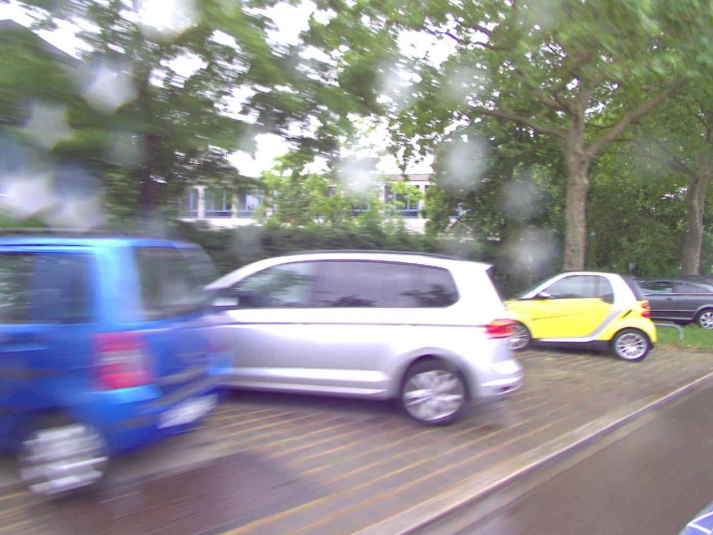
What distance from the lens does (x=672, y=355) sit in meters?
10.0

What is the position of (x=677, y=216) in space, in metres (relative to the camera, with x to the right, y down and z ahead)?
(21.15, -3.26, 36.63)

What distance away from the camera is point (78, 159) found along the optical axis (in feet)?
25.0

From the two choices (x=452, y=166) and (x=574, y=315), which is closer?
(x=574, y=315)

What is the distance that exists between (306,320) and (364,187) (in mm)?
21708

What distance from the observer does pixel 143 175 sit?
28.5ft

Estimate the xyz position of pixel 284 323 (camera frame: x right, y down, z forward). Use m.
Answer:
(-0.73, 0.55, 5.11)

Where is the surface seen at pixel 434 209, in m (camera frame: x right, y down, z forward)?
(2.93, -2.17, 20.10)

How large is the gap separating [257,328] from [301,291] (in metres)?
0.58

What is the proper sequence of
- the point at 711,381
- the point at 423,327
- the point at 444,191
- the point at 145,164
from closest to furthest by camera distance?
the point at 423,327, the point at 711,381, the point at 145,164, the point at 444,191

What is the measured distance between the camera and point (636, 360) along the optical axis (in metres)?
9.24

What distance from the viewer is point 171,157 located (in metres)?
9.06

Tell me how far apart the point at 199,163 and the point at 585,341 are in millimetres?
7853

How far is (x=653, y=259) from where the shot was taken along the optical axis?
102 ft

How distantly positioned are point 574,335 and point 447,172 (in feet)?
37.9

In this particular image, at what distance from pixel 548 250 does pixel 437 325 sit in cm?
2009

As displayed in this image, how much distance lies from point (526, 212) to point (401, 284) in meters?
14.2

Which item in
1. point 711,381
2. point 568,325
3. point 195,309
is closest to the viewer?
point 195,309

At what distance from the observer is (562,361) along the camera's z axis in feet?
29.0

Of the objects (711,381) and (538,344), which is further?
(538,344)

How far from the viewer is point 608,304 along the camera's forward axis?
953 cm

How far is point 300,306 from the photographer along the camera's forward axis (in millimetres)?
5064

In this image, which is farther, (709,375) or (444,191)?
(444,191)
